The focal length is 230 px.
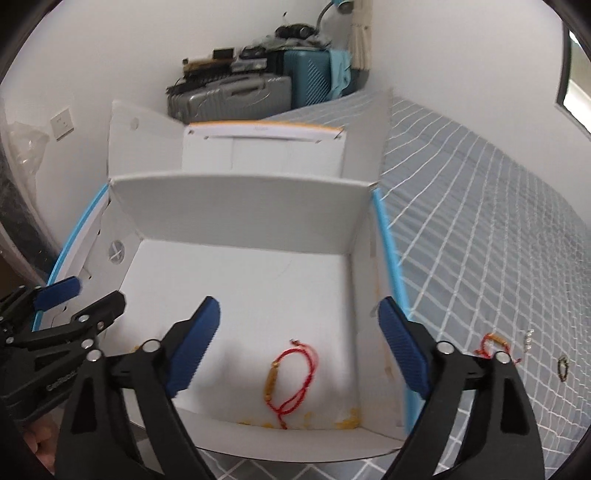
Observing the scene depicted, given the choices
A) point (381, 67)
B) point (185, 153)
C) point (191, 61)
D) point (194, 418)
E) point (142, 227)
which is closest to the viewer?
point (194, 418)

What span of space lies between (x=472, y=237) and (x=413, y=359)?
43.9cm

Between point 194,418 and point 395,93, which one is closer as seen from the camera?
point 194,418

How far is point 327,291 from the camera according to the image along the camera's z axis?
0.274 meters

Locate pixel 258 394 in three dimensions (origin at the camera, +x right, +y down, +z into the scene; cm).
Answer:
(-4.5, 15.7, 19.0)

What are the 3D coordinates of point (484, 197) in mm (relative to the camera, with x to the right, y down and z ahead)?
(531, -126, 495)

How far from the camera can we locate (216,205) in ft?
0.818

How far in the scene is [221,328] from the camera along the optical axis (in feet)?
0.768

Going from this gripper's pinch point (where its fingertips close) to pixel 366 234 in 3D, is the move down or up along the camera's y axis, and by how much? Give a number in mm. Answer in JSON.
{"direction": "up", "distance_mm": 43}

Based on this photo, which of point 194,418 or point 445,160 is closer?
point 194,418

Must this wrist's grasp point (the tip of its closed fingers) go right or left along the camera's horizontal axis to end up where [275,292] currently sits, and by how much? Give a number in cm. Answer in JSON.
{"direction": "left", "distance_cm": 3.3}

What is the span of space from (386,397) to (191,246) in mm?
303

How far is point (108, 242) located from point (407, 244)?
44.7 centimetres

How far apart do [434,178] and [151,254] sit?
25.84 inches

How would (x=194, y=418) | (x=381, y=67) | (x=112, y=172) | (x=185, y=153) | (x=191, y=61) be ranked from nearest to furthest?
(x=194, y=418)
(x=112, y=172)
(x=185, y=153)
(x=191, y=61)
(x=381, y=67)

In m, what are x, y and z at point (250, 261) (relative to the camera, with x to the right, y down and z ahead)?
(-0.068, 0.028, 0.295)

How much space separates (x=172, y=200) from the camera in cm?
24.3

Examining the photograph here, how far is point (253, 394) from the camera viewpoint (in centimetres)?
18.9

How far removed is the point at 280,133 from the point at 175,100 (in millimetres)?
479

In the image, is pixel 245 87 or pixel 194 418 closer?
pixel 194 418

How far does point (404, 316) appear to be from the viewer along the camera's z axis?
0.288 feet

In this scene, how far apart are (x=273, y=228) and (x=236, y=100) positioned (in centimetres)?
61.1

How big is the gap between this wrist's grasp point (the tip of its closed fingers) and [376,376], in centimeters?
10.3

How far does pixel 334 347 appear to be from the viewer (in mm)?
229

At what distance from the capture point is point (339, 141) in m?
0.424

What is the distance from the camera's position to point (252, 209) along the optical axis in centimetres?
25.2

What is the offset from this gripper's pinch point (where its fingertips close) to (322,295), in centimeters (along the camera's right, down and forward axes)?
(2.4, 3.1, 14.1)
